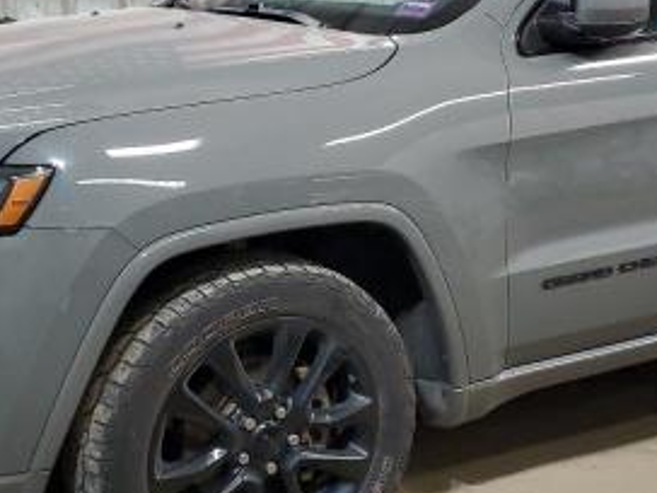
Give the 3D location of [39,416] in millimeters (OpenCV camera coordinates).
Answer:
(-532, 313, 2240)

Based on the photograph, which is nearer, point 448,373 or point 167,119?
point 167,119

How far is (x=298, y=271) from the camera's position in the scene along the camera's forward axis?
2443 mm

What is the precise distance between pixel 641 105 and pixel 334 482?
1.13 m

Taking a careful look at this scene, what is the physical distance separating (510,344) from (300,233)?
0.57 meters

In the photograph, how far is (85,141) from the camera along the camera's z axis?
2215 millimetres

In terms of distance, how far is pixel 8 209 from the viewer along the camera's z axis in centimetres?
216

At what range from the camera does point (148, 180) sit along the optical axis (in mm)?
2228

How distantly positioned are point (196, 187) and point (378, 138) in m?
0.41

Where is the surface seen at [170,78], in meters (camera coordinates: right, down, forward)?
(-0.31, -0.34, 2.38)

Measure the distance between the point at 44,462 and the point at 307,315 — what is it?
0.58 metres

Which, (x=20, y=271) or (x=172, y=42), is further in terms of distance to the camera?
(x=172, y=42)

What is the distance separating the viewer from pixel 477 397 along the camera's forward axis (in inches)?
108

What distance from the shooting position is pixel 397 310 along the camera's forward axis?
9.13ft

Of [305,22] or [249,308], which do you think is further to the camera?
[305,22]

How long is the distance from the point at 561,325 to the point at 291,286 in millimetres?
746

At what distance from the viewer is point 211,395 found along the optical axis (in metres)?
2.45

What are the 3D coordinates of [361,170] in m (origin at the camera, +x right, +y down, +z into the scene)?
(0.07, -0.16, 2.43)

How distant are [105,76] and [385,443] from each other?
99 cm

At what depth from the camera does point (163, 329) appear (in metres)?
2.30

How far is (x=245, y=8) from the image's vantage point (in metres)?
3.13
